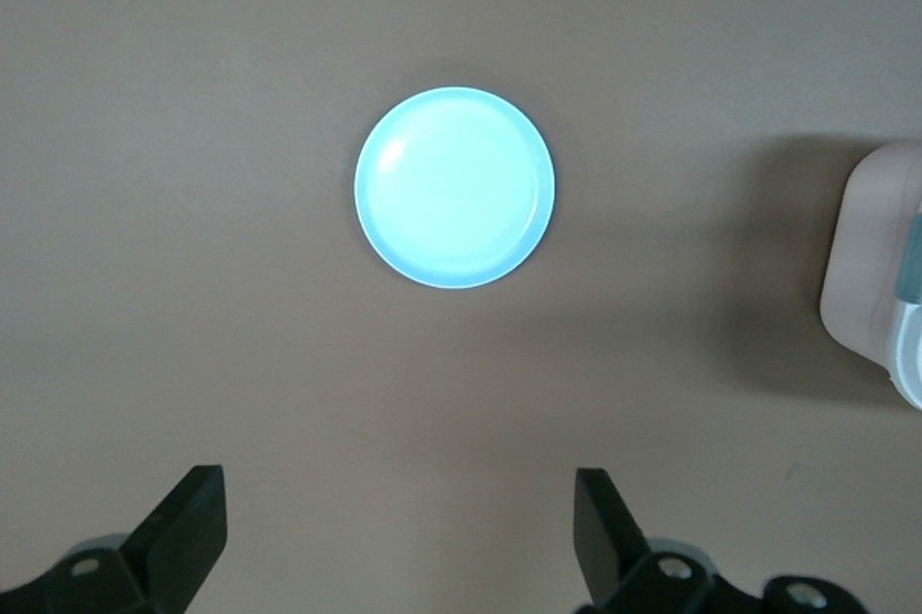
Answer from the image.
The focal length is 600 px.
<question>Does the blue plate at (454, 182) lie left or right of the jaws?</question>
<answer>right</answer>
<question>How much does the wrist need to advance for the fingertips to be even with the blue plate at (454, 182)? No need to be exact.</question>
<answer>41 centimeters</answer>
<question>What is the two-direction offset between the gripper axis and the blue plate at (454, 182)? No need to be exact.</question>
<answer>right: 3 centimeters and up: 12 centimeters</answer>
